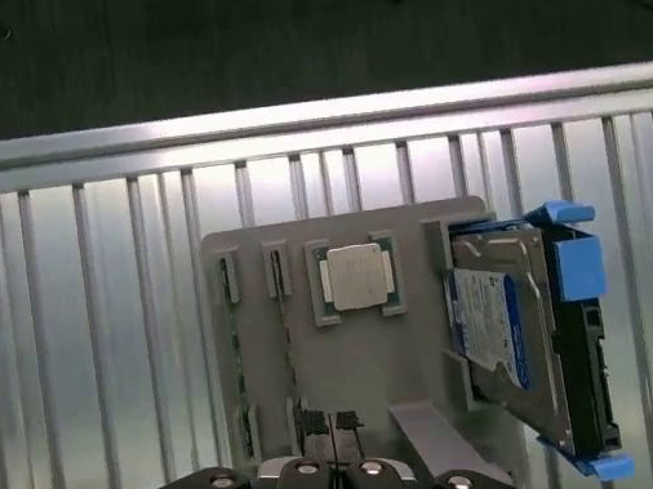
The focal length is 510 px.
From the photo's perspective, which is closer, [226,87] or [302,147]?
[302,147]

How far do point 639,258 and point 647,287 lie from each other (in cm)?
2.2

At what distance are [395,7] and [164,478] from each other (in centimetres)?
119.8

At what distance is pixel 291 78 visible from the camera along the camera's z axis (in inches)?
47.84

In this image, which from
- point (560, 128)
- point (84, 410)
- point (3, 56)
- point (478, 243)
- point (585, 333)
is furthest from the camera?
point (3, 56)

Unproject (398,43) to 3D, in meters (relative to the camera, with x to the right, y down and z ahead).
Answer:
(0.175, -0.494, 1.244)

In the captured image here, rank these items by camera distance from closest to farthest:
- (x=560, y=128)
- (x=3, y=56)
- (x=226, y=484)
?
1. (x=226, y=484)
2. (x=560, y=128)
3. (x=3, y=56)

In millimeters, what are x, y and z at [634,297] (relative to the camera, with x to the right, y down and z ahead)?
(233, 40, 393)

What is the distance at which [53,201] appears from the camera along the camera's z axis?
1.177ft

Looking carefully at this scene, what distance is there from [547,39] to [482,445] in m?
1.21

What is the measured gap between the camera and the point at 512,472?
37.7 cm

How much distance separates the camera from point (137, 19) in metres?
1.19

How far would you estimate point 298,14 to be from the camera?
122.4 cm

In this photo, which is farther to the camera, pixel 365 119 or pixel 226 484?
pixel 365 119

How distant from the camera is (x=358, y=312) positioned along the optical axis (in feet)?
1.20

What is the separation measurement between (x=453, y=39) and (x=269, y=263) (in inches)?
43.73

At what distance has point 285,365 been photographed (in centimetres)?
36.1

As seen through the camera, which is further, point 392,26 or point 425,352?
point 392,26

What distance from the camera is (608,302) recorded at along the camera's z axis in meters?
0.39

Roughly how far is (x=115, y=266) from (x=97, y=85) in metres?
0.98

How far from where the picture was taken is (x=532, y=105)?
390 mm

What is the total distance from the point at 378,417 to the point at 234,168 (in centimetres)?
20.8

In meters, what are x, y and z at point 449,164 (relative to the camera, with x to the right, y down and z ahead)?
(0.091, -0.060, 0.382)
